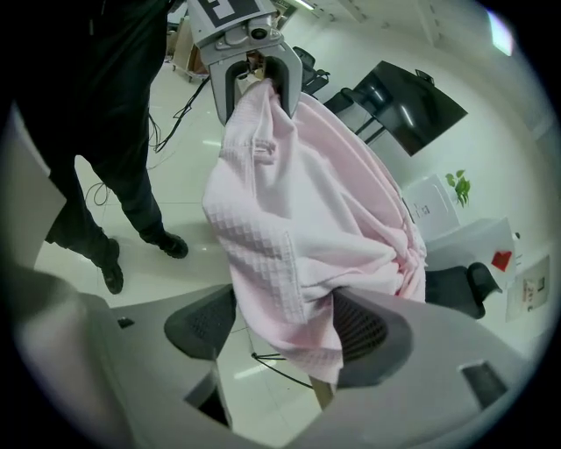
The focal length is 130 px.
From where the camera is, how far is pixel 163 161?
2.466ft

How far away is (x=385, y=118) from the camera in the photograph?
113.7 centimetres

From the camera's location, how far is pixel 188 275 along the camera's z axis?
576 mm

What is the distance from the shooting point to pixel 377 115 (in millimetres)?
1217

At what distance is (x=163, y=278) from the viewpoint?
50.5cm

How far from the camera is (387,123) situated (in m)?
1.128
